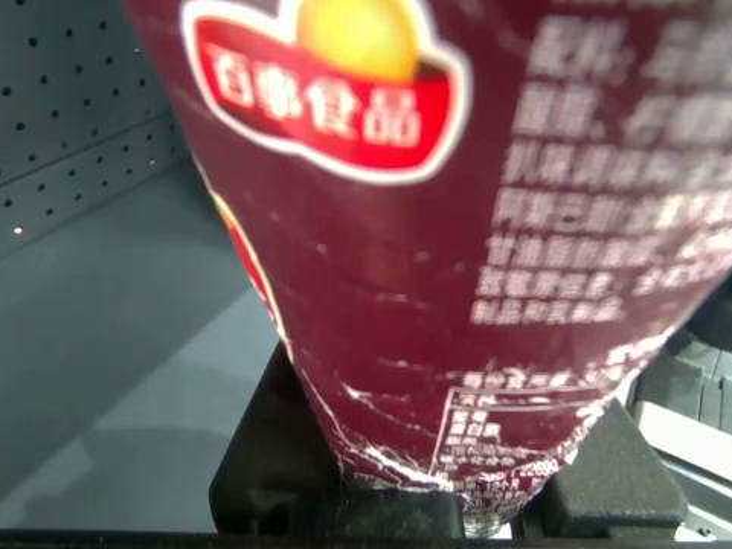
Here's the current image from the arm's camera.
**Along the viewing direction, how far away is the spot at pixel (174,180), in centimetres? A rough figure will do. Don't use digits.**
Forty-four centimetres.

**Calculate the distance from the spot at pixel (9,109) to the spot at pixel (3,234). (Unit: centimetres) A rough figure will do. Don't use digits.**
Eight centimetres.

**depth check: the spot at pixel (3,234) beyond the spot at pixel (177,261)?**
No.

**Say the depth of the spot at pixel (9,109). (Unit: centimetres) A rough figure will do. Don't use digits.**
Twenty-nine centimetres.

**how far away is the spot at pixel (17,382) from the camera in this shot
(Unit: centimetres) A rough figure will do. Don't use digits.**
Twenty-nine centimetres.

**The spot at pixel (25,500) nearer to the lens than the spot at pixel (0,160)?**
Yes.

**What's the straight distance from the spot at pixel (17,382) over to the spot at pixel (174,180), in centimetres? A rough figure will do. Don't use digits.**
Twenty-one centimetres.

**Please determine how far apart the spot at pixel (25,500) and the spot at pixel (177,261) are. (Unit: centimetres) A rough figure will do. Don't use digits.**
Eighteen centimetres.

